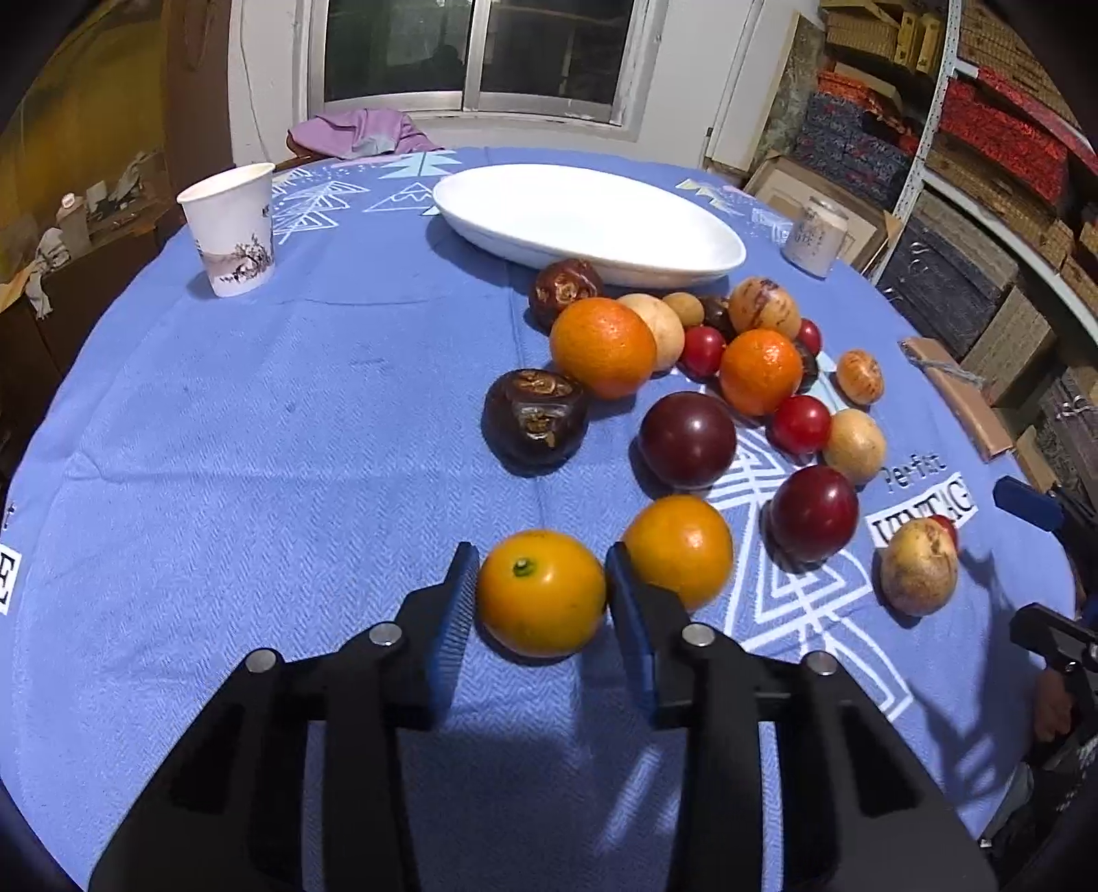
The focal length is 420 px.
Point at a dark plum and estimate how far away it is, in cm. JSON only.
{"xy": [688, 440], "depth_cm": 14.9}
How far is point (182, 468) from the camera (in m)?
0.134
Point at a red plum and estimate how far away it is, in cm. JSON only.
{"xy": [814, 513], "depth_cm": 13.4}
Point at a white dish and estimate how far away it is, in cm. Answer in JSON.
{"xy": [591, 220], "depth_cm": 33.9}
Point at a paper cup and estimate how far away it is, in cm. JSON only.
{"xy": [230, 230], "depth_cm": 18.8}
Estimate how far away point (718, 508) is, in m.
0.166
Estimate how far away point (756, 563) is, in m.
0.149
